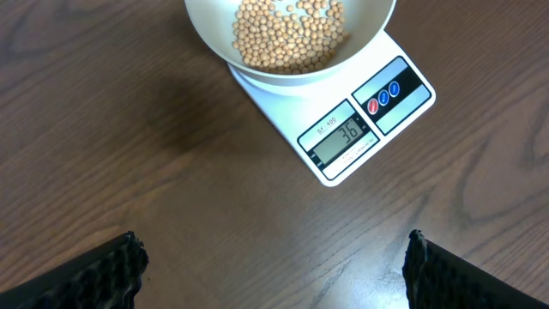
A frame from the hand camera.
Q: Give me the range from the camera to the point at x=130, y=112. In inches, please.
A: 12.4
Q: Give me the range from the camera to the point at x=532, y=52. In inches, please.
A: 12.0
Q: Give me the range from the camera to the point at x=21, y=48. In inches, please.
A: 13.1
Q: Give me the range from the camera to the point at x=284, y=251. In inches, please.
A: 11.4
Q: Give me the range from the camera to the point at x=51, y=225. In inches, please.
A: 12.0
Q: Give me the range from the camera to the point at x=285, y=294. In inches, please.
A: 11.2
